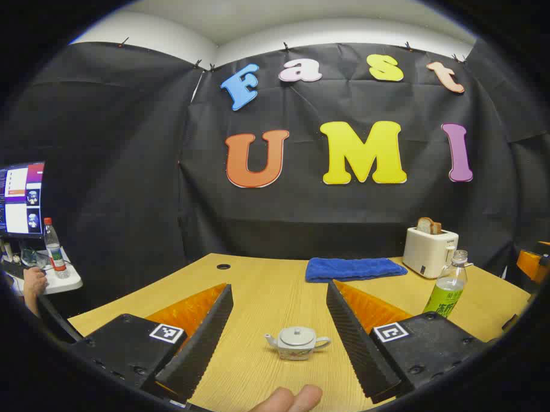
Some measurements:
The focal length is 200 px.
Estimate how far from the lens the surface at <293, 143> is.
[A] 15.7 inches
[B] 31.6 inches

B

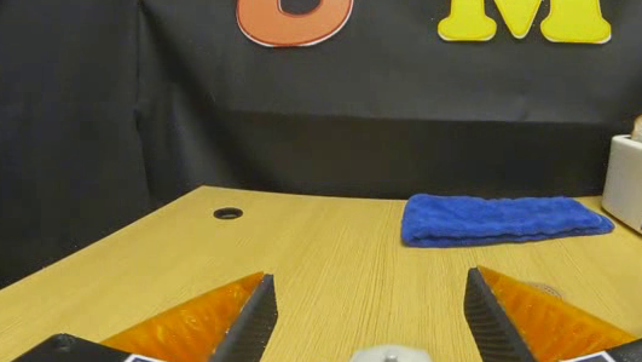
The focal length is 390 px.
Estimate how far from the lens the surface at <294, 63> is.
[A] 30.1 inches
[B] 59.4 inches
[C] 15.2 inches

A

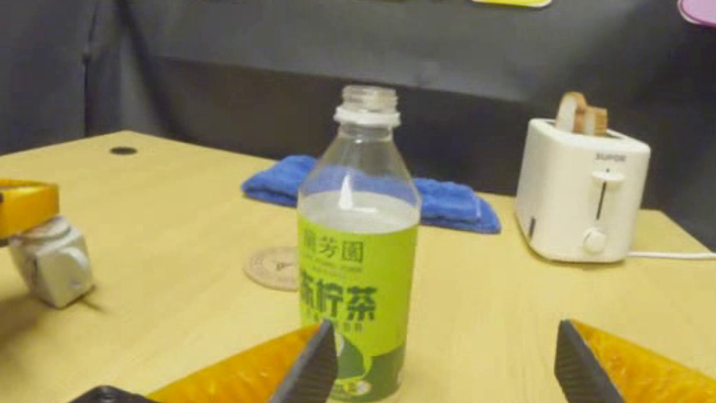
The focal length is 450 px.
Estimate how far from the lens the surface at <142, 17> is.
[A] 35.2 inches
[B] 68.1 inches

A

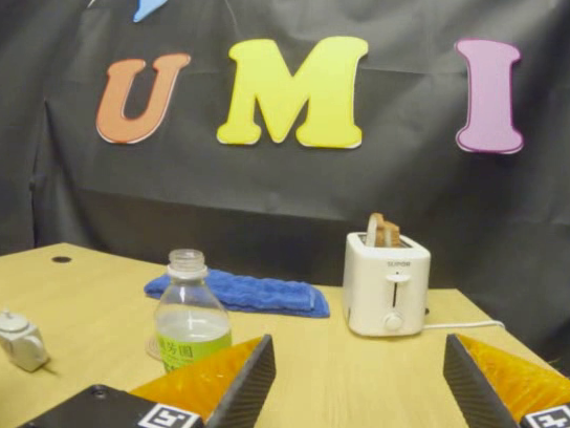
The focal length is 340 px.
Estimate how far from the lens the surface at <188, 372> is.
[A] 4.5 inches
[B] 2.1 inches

A

